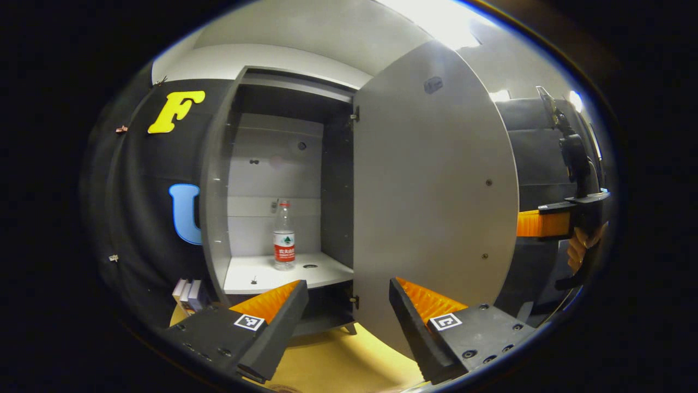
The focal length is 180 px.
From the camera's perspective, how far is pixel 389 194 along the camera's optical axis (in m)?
0.343

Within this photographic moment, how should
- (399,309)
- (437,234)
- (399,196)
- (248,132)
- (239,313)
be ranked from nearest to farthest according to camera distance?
(239,313)
(399,309)
(437,234)
(399,196)
(248,132)

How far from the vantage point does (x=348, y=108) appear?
49.2 cm

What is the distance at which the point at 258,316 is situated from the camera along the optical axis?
0.075m

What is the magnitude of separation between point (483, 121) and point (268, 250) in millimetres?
728

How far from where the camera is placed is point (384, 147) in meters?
0.355

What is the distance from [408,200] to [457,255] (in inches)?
5.55

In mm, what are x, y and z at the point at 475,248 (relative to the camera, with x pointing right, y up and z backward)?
(178, -78, -185)

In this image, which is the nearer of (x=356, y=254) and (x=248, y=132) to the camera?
(x=356, y=254)

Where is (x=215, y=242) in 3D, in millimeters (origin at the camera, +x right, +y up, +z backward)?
(-294, -111, -295)

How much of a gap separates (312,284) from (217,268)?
0.231 metres

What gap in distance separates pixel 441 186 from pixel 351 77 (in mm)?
1356

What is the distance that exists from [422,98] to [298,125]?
0.535 meters

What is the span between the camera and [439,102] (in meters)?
0.225

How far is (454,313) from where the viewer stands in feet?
0.213

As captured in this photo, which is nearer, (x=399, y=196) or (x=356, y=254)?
(x=399, y=196)

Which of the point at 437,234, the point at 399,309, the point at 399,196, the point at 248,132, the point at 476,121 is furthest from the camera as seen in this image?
the point at 248,132

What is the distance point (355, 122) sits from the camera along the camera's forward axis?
455 mm

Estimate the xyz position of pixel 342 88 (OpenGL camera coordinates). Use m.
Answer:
(-0.016, 0.395, -0.447)

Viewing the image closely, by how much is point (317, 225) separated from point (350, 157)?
0.347 metres

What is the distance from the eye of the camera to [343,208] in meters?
0.518

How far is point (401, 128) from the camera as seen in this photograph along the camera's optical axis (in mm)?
310

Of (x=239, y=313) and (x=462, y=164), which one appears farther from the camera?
(x=462, y=164)
